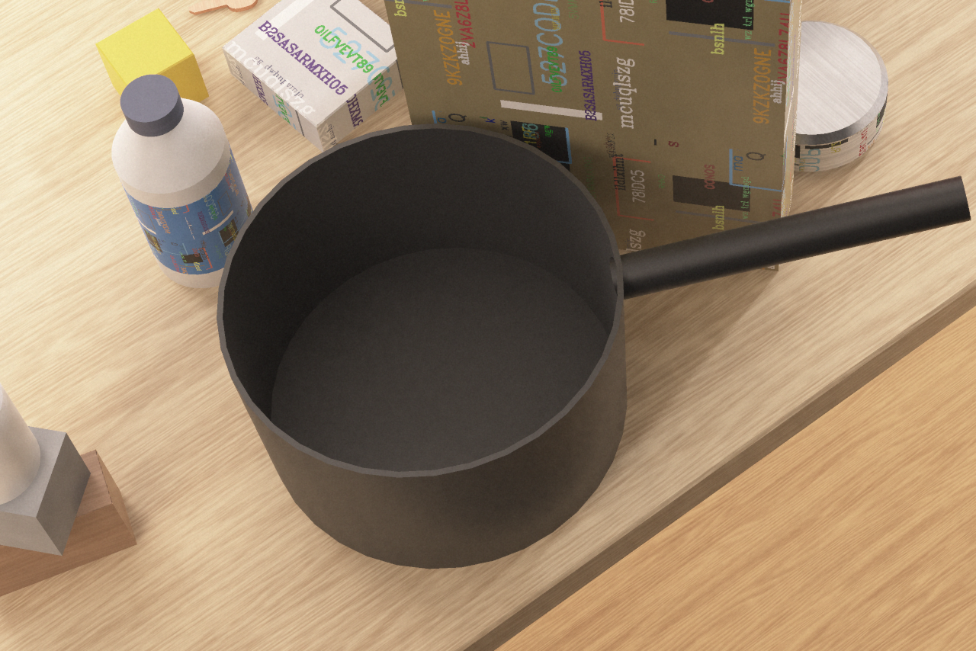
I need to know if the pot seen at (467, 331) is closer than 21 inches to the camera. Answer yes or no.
No
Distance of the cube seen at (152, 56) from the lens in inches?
47.4 inches
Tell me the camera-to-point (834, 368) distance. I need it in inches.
43.7 inches
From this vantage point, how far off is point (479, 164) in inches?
43.0 inches
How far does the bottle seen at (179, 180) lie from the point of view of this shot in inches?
42.8 inches
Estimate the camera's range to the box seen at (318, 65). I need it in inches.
47.6 inches
